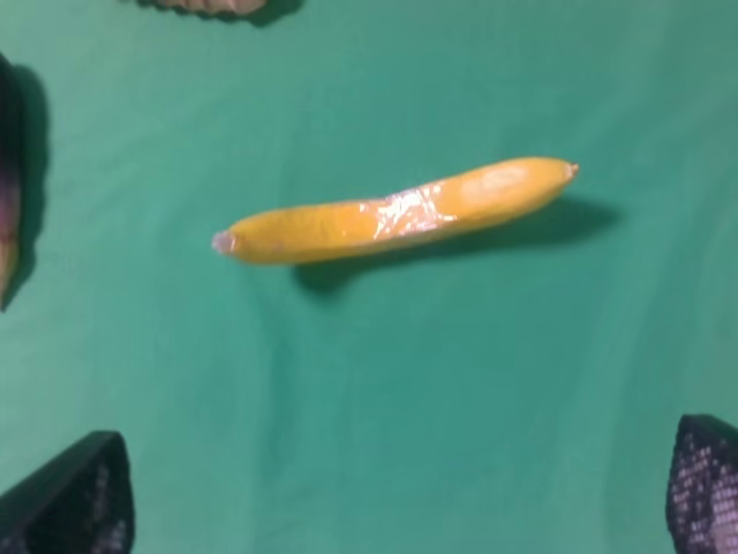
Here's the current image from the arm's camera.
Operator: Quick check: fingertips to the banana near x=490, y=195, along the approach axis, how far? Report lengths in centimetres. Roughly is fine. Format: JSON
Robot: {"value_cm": 25}
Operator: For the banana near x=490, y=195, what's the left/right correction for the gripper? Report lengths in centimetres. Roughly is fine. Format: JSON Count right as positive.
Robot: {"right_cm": 7}
